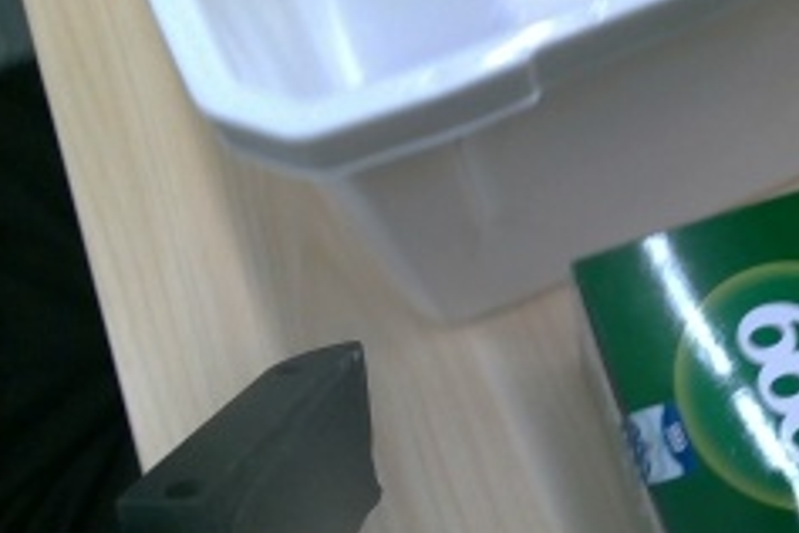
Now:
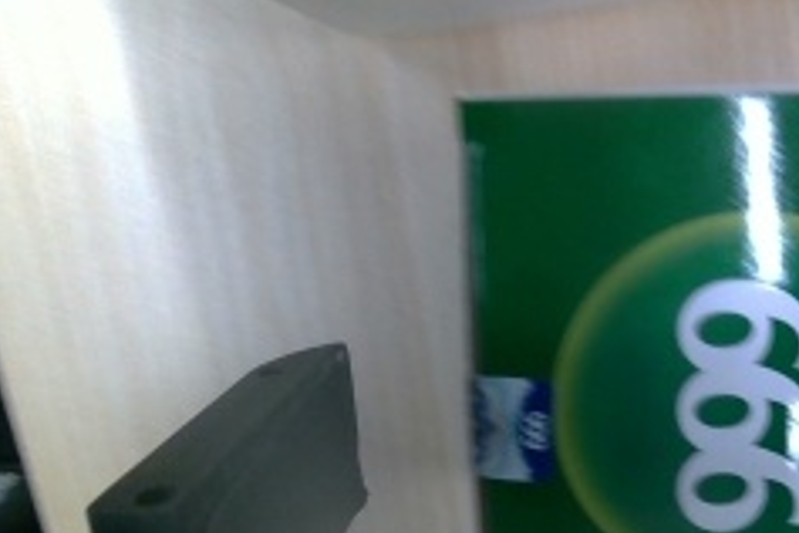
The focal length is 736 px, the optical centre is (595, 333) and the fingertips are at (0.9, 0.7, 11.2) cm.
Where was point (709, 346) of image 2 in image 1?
[762, 347]
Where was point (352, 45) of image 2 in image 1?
[453, 339]
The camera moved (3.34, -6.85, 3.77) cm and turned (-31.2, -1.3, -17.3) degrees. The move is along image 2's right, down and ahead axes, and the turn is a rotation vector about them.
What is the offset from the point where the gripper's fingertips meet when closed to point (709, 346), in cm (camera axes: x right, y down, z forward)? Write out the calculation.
In image 1: (762, 347)
Lens distortion: small
With the camera's turn undone = (762, 347) rotated by (31.2, 1.3, 17.3) degrees = (857, -23)
Parallax in y = -23 − 346 = -369 px
Pixels from centre = -23 − 333 = -356 px
Depth = (focal length × move down − pixels from centre × move ahead) / parallax = (736 × (-6.85) − (-356) × 3.77) / (-369) = (-5041.6 − (-1342.12)) / (-369) = -3699.48 / (-369) = 10.0 cm
Right of the camera = (x − centre x) × depth / focal length = (709 − 595) × 10.0 / 736 = 1.5 cm
Down from the camera = (y − centre y) × depth / focal length = (346 − 333) × 10.0 / 736 = 0.2 cm
From the fingertips = (right, down, depth) − fingertips = (1.5, 0.2, 10.0) − (0.9, 0.7, 11.2) = (0.6, -0.5, -1.2) cm
Between the fingers? yes
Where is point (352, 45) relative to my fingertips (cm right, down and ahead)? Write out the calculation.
In image 1: (453, 339)
Lens distortion: small
With the camera's turn undone = (453, 339) rotated by (31.2, 1.3, 17.3) degrees = (521, -149)
Parallax in y = -149 − 45 = -194 px
Pixels from centre = -149 − 333 = -482 px
Depth = (focal length × move down − pixels from centre × move ahead) / parallax = (736 × (-6.85) − (-482) × 3.77) / (-194) = (-5041.6 − (-1817.14)) / (-194) = -3224.46 / (-194) = 16.6 cm
Right of the camera = (x − centre x) × depth / focal length = (352 − 595) × 16.6 / 736 = -5.5 cm
Down from the camera = (y − centre y) × depth / focal length = (45 − 333) × 16.6 / 736 = -6.5 cm
From the fingertips = (right, down, depth) − fingertips = (-5.5, -6.5, 16.6) − (0.9, 0.7, 11.2) = (-6.4, -7.2, 5.4) cm
Between the fingers? no
